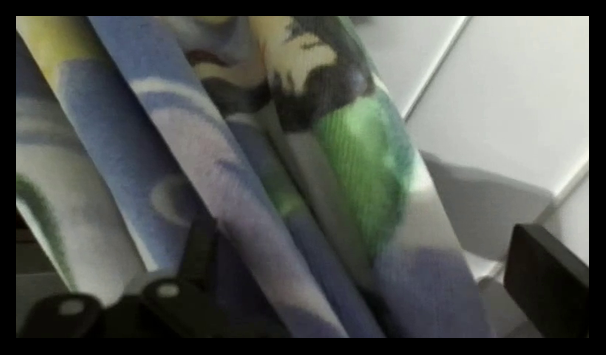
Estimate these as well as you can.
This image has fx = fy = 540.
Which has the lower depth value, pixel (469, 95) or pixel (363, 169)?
Pixel (363, 169).
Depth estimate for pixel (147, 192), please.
0.171 m.
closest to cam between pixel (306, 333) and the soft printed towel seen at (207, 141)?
Pixel (306, 333).
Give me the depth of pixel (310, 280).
0.146 m.
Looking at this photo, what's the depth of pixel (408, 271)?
0.156 m.
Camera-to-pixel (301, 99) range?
0.183 m.
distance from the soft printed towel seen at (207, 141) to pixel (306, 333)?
0.063 m.
